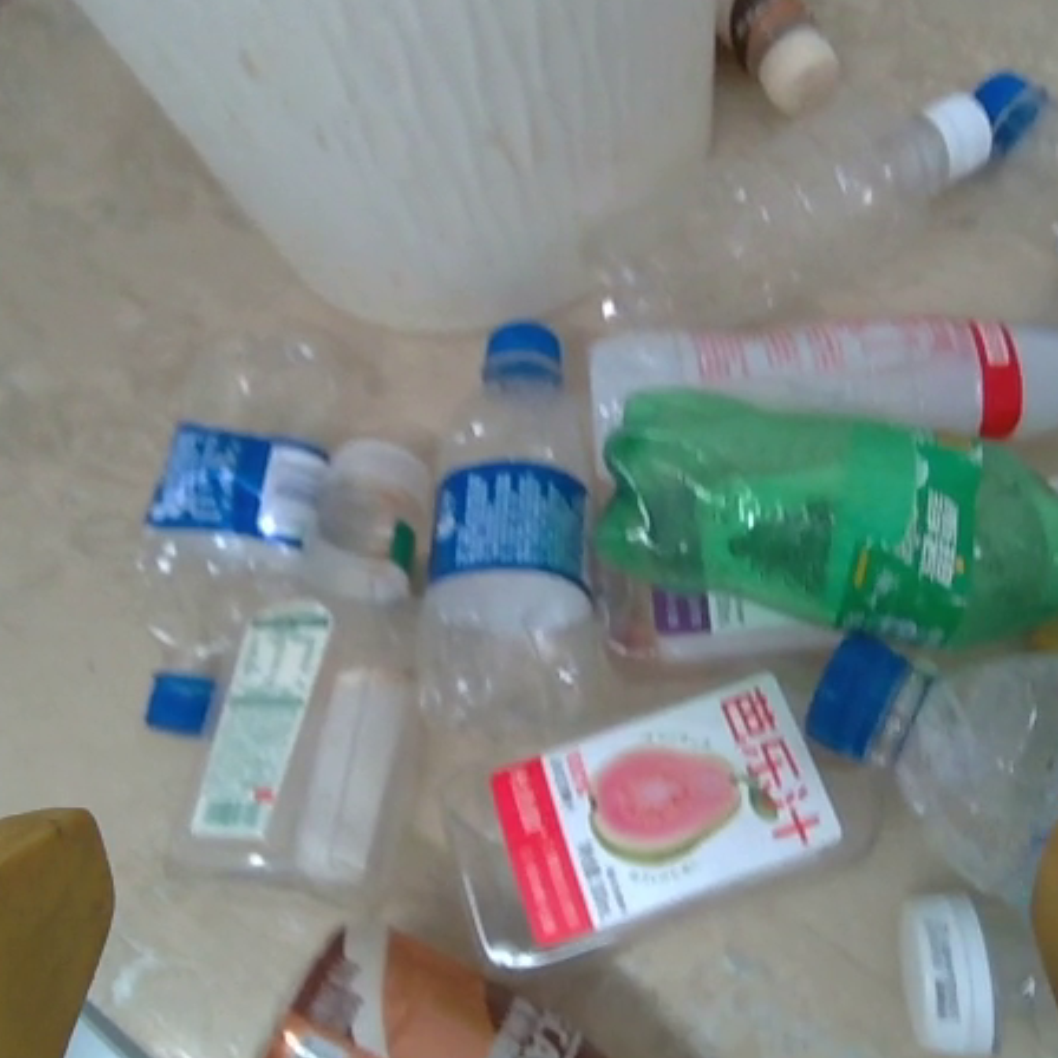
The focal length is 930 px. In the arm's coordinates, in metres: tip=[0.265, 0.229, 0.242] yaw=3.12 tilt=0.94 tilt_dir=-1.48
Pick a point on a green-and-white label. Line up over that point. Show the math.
Green-and-white label: at (289, 638)
Where the gripper would land: (692, 947)
Offset right in the picture ~ -0.120 m
Offset up in the picture ~ 0.089 m
Picture right, in the arm's axes = (cos(yaw), sin(yaw)) = (cos(3.12), sin(3.12)) = (-1.000, 0.022)
Picture up, in the arm's axes = (-sin(yaw), cos(yaw)) = (-0.022, -1.000)
Move = offset right * picture right + offset up * picture up = -0.120 * (-1.000, 0.022) + 0.089 * (-0.022, -1.000) = (0.118, -0.092) m
Goal = tip + move = (0.265, 0.229) + (0.118, -0.092) = (0.383, 0.137) m
Distance to move = sqrt(0.118**2 + (-0.092)**2) = 0.150 m
Lined up already (within 0.02 m)? 0.150 >= 0.02, so no
